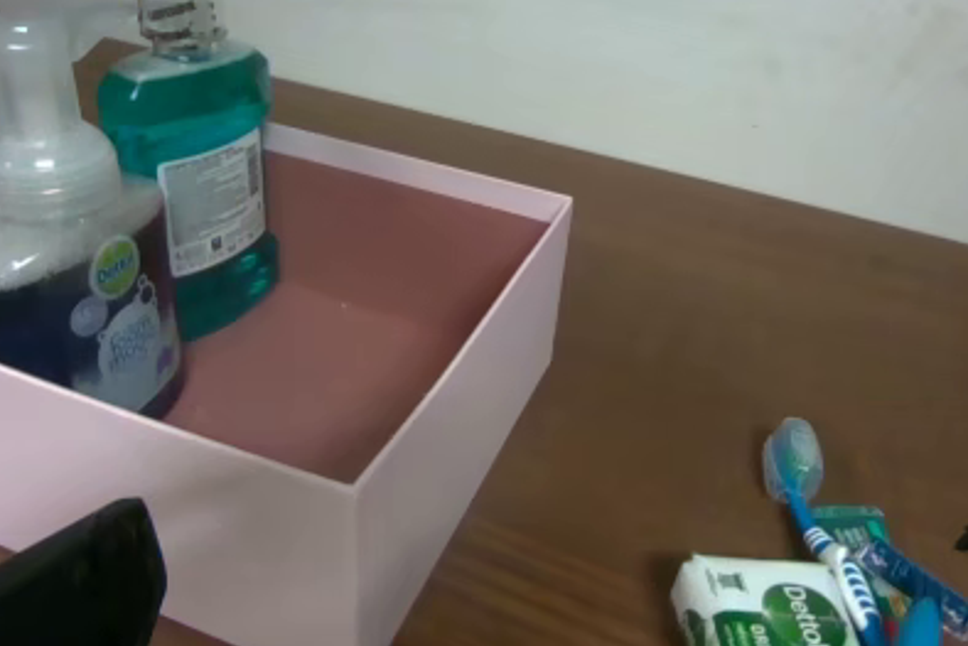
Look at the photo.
end effector advance needed to reach the rounded foam pump bottle located at (55,241)	16.5 centimeters.
side offset from the gripper to the blue toothbrush located at (792,458)	Right by 10.2 centimeters.
tool tip to the blue toothbrush located at (792,458) along axis	19.3 centimeters.
the mouthwash bottle located at (187,92) horizontal side vs hand	Left.
the mouthwash bottle located at (187,92) depth value	32.5 centimeters.
